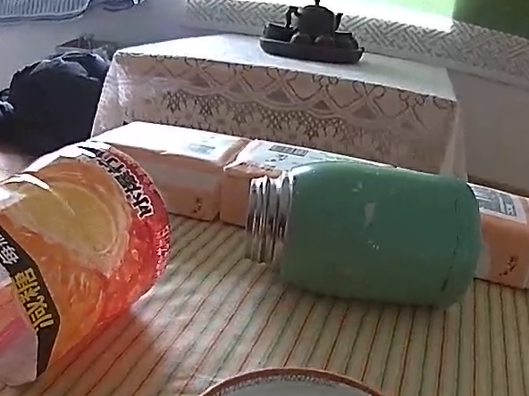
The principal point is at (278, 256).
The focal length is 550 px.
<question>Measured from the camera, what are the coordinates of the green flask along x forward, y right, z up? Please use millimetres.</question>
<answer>(275, 27, 24)</answer>
